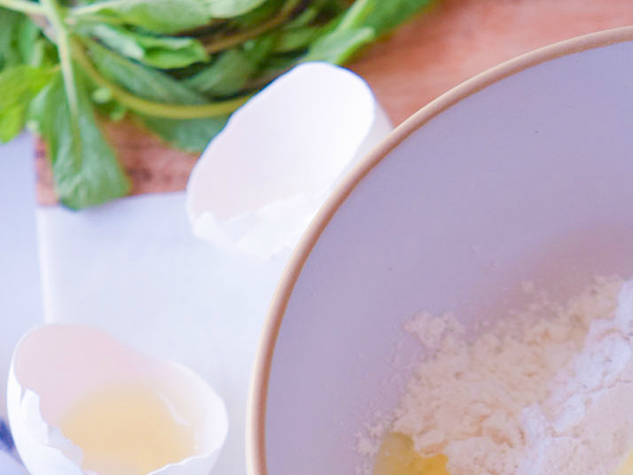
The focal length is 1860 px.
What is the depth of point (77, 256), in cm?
44.3
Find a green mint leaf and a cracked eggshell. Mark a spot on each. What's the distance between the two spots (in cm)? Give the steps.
Green mint leaf: pixel (76, 146), depth ≈ 44.1 cm
Cracked eggshell: pixel (74, 380), depth ≈ 41.5 cm
Difference across the image ≈ 5.8 cm
Depth difference = 44.1 − 41.5 = 2.6 cm
Total distance = √(difference across the image² + depth difference²) = √(5.8² + 2.6²) = 6.4 cm
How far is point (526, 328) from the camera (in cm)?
42.5
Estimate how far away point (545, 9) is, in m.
0.462
